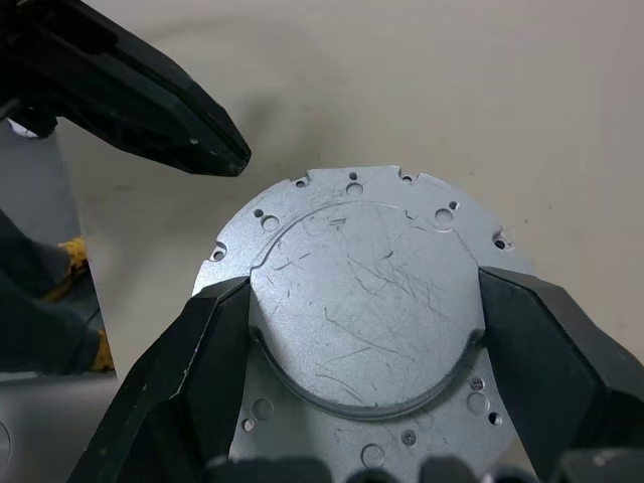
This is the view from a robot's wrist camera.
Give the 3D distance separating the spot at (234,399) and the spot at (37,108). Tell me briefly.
Approximately 115 millimeters.

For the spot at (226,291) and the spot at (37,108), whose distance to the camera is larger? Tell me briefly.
The spot at (37,108).

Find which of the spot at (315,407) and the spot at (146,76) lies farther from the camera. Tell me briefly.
The spot at (146,76) is farther.

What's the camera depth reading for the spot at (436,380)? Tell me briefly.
The depth is 88 millimeters.

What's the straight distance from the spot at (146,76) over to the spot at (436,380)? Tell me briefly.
I get 116 millimeters.

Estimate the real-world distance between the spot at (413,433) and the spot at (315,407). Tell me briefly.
Looks like 22 millimeters.

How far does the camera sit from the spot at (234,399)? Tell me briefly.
That's 84 millimeters.

